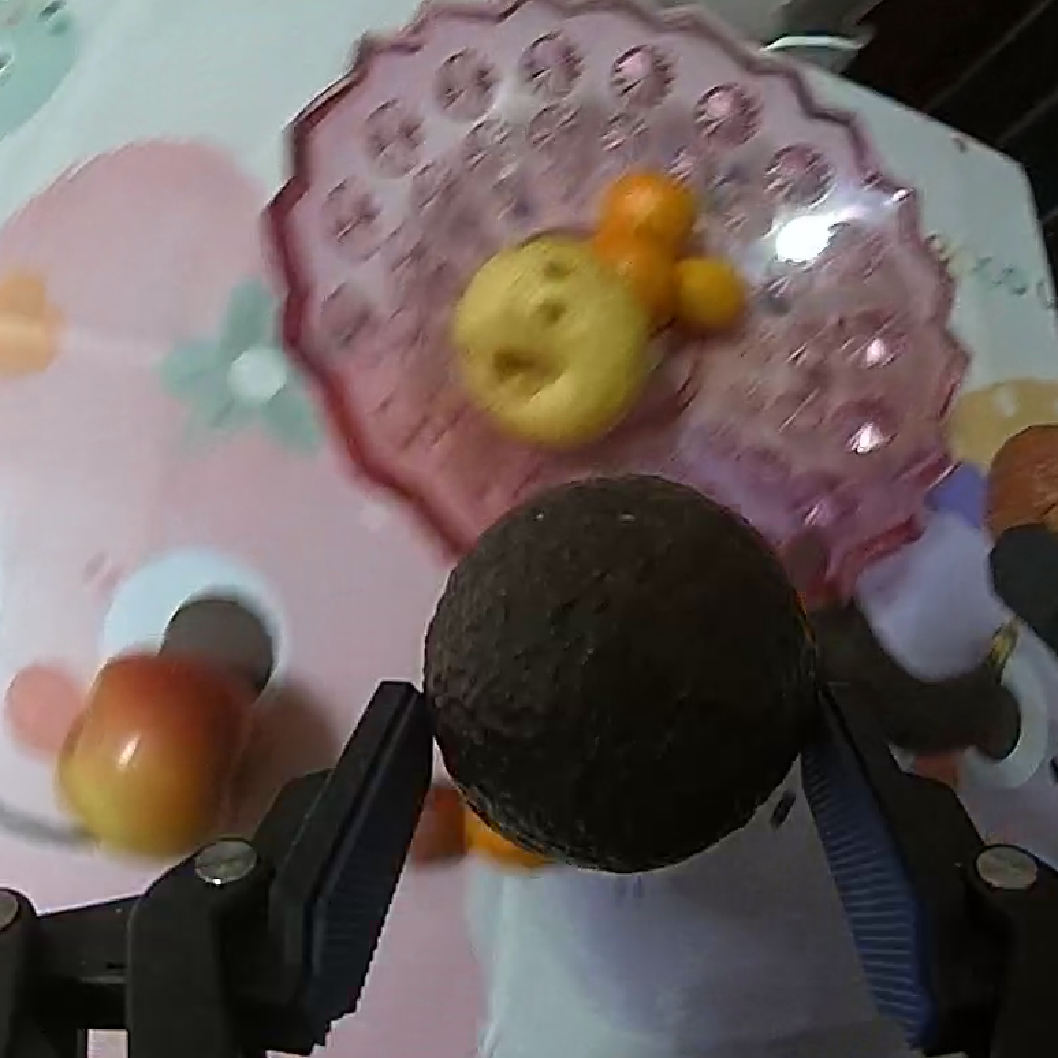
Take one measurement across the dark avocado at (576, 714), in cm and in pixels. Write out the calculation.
Physical size ≈ 5.1 cm
Endpoints: (479, 812), (756, 534)
Size in the image = √((756 − 479)² + (812 − 534)²) = 392 px
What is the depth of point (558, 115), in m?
0.347
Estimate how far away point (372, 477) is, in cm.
23.5
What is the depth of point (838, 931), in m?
0.320
